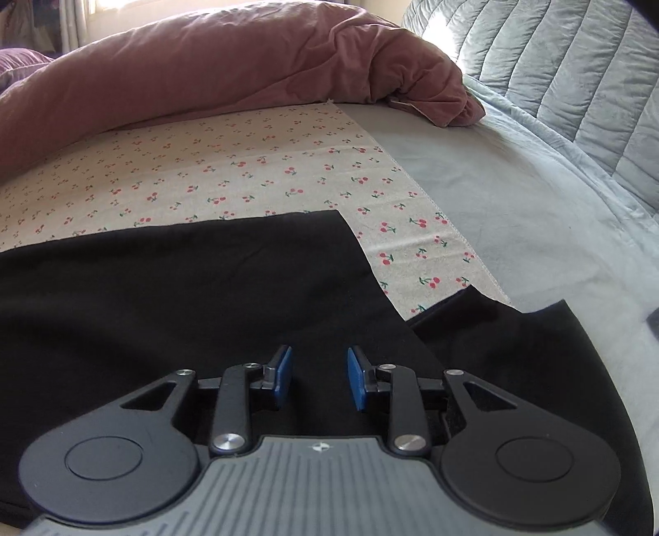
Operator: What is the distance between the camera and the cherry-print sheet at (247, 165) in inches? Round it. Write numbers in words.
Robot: Thirteen inches.
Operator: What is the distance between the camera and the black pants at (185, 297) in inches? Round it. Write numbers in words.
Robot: Eight inches.
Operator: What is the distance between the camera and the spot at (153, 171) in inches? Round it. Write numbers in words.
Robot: Thirteen inches.
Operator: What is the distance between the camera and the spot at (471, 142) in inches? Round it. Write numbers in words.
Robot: Eighteen inches.
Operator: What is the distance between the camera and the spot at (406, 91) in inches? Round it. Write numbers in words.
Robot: Twenty inches.
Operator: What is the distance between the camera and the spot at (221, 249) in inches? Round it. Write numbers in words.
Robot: Nine inches.
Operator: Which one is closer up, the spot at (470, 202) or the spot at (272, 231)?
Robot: The spot at (272, 231).
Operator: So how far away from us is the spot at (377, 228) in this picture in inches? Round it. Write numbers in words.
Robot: Eleven inches.
